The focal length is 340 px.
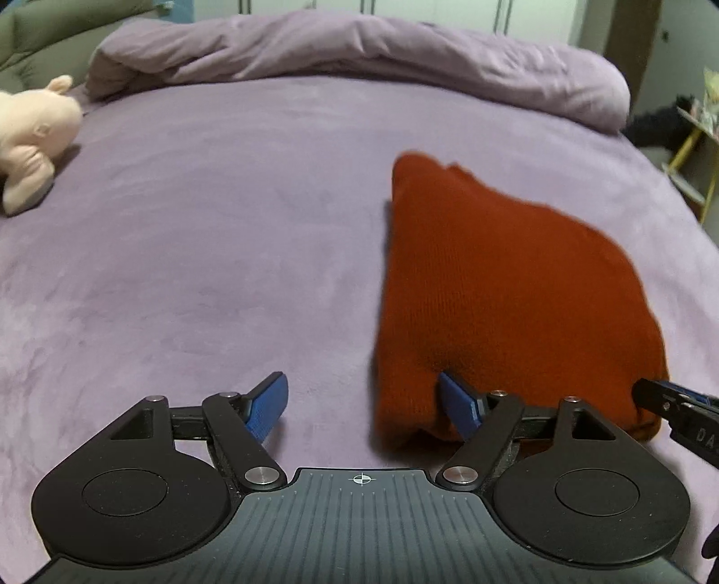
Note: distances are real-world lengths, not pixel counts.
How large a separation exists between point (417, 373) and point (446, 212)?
122mm

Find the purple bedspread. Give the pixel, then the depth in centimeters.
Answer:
(202, 233), 29.1 centimeters

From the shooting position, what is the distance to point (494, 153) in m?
0.441

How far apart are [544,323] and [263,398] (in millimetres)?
156

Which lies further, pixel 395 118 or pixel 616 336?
pixel 395 118

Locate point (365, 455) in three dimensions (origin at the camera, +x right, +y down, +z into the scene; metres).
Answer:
(0.003, 0.088, 0.170)

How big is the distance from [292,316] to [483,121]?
0.533 metres

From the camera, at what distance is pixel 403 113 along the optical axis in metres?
0.519

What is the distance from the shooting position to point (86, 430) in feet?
0.511

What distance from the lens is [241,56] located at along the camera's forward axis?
2.150 feet

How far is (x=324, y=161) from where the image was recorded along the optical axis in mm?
386

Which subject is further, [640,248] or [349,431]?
[640,248]

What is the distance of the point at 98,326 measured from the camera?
21.3 centimetres

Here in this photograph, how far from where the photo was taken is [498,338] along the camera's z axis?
0.549 ft

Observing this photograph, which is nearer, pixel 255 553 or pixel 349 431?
pixel 255 553

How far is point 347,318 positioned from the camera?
234 millimetres

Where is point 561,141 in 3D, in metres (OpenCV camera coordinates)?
(0.402, -0.308, 0.527)

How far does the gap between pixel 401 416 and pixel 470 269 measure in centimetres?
9.5
